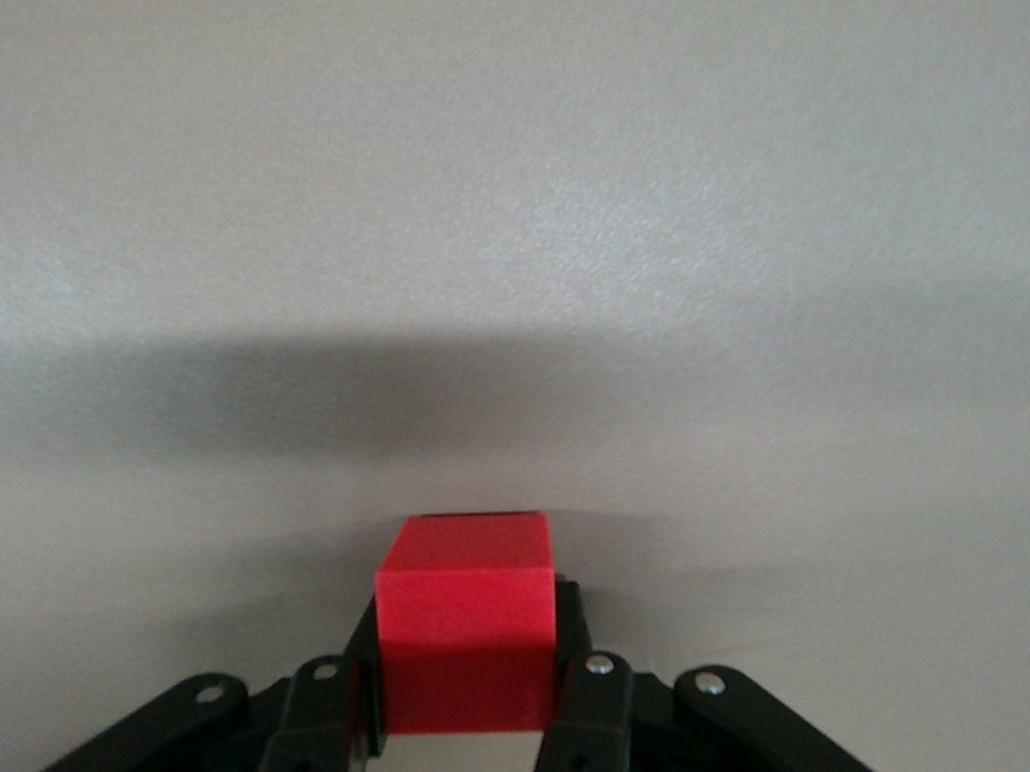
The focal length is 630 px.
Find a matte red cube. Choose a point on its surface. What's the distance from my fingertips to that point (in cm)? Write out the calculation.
Where the fingertips would meet: pixel (477, 615), depth ~ 16.4 cm
Matte red cube: pixel (462, 579), depth ~ 11.9 cm
Forward = object depth - fingertip depth = 11.9 - 16.4 = -4.5 cm
Right of the fingertips ~ 0.0 cm
Down from the fingertips ~ -2.3 cm
Total distance = sqrt(forward**2 + right**2 + down**2) = sqrt((-4.5)**2 + 0.0**2 + (-2.3)**2) = 5.1 cm
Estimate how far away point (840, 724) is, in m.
0.163
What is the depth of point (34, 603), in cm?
15.3
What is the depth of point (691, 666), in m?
0.160
